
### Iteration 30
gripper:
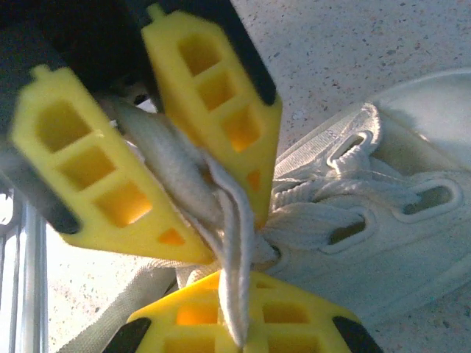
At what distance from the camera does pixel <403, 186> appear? 10.5 centimetres

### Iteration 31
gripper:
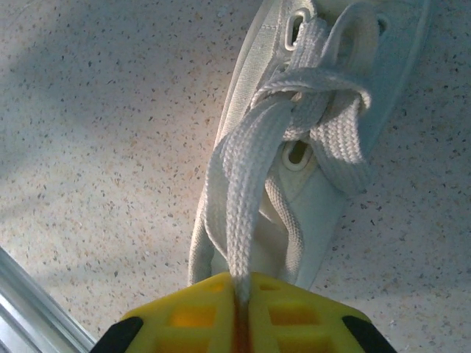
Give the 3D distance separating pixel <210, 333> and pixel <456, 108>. 19.8 centimetres
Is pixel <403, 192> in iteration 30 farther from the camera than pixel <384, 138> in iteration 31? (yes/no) no
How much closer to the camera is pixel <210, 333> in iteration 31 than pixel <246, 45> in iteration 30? 2.1 centimetres

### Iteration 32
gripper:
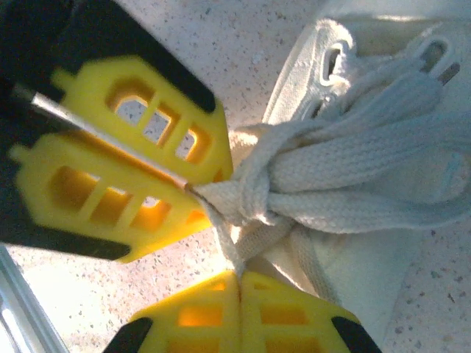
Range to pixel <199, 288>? 7.8 centimetres

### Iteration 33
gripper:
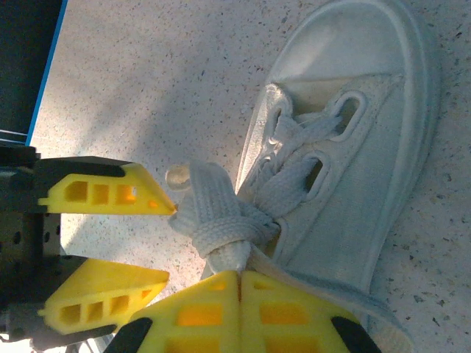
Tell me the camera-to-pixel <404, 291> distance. 15.3 centimetres
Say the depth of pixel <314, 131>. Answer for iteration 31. 11.0 centimetres

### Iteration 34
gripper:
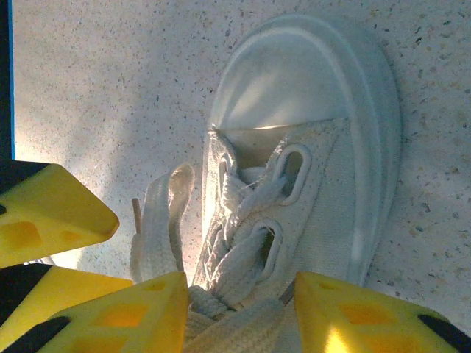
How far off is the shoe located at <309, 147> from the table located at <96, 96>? 27.9 centimetres
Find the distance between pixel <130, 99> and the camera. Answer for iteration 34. 26.8 centimetres
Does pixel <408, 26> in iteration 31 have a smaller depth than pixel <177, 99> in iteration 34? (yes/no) yes
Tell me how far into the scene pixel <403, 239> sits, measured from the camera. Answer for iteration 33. 15.5 centimetres
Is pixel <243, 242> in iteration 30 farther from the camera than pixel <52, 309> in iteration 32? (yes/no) no
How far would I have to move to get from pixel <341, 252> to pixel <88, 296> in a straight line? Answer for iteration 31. 21.4 centimetres
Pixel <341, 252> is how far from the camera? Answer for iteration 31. 19.6 centimetres
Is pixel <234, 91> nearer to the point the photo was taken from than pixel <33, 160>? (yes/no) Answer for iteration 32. no
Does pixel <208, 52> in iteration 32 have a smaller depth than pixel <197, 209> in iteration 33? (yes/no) no
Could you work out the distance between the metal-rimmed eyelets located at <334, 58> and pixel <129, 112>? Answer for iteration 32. 18.1 centimetres
